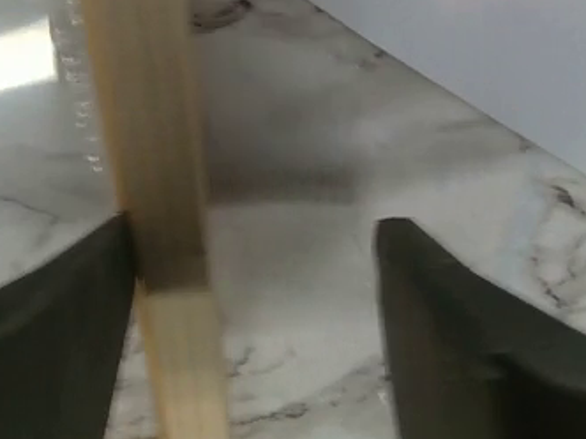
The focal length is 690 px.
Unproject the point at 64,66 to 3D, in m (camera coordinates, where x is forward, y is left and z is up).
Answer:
(0.134, 0.045, 0.030)

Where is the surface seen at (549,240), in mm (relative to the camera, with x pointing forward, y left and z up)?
(177, -65, -5)

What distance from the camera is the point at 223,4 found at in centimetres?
13.0

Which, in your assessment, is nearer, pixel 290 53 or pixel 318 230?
pixel 290 53

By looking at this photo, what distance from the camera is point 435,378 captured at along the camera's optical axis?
0.097m

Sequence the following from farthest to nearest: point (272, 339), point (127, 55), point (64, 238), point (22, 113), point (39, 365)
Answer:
point (272, 339) → point (64, 238) → point (22, 113) → point (127, 55) → point (39, 365)

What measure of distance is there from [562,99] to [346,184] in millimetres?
51

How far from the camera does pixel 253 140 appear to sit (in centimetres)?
15.0

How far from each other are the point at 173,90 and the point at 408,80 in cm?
5.1

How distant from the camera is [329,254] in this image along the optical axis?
0.172 m

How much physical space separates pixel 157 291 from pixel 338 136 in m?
0.051

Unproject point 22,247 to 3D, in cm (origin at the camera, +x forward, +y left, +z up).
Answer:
(16.1, 6.3, -0.6)

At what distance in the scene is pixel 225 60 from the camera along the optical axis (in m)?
0.137

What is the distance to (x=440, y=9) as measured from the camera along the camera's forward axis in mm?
134

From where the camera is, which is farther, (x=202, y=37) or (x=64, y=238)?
(x=64, y=238)

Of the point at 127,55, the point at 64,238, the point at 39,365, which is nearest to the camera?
the point at 39,365

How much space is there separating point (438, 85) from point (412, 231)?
35 mm

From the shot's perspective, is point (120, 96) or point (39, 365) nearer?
point (39, 365)

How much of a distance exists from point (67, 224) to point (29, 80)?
0.037 metres

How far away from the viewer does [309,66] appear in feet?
0.459

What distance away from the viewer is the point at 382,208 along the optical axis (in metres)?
0.165

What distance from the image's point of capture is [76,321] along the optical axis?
0.345ft

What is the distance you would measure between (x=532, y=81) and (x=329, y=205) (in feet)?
0.173
